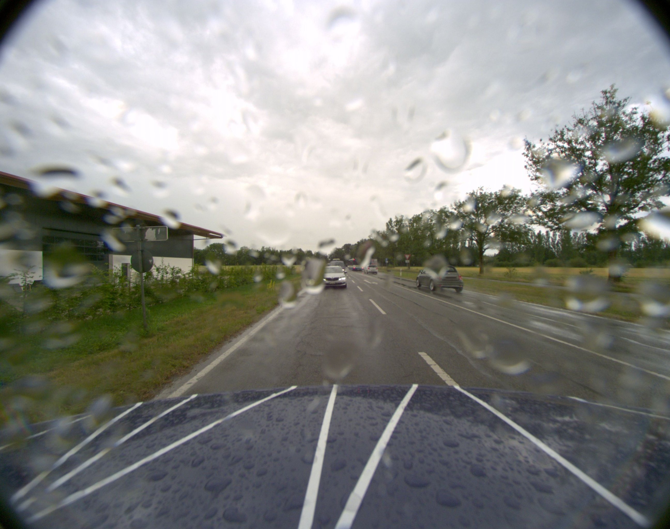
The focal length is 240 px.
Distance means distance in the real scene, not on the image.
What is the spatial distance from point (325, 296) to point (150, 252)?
30.0 meters

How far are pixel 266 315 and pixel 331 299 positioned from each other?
3721mm

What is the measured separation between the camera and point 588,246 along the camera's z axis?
16284mm

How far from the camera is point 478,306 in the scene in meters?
9.13

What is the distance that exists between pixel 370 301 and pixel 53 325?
31.7 ft

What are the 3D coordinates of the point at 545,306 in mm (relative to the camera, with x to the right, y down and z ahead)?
(7870, 1494, 8858)

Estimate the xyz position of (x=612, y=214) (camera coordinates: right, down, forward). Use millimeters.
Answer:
(18013, -3452, 15358)

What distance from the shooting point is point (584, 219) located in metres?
16.9

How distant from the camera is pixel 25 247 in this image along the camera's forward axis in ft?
59.2

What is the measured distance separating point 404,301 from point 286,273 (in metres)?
27.8

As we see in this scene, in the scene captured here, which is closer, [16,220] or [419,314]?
[419,314]

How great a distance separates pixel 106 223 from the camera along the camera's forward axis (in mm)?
24441

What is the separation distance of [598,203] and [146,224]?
4359cm

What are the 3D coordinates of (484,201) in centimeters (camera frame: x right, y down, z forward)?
(1720, -756, 2731)

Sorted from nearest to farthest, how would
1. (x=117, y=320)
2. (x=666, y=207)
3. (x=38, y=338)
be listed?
(x=38, y=338) → (x=117, y=320) → (x=666, y=207)

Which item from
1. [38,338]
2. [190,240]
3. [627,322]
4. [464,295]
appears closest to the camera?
[38,338]

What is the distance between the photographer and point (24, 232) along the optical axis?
1802 cm

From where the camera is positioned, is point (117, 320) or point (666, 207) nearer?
point (117, 320)

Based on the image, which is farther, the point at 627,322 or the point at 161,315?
the point at 161,315

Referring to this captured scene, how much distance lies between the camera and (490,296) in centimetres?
1188

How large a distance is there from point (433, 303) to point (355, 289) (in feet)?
20.5

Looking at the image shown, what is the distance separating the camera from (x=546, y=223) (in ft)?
54.2

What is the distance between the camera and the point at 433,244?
40.0m
